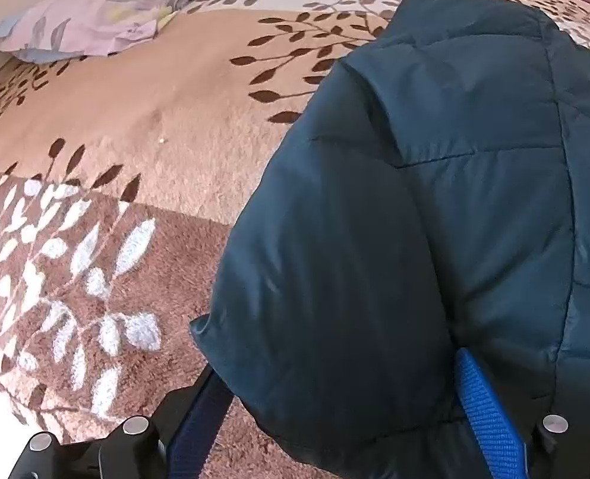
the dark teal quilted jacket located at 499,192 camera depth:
11.0 centimeters.
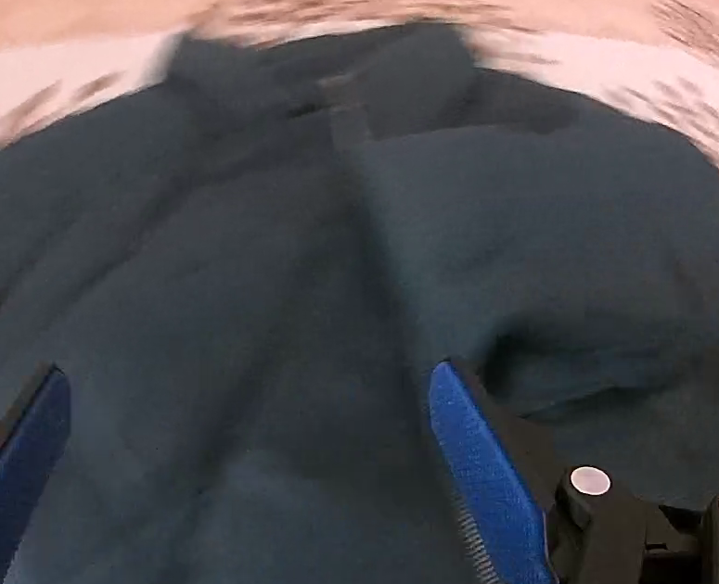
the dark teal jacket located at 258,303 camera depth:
25.4 centimeters.
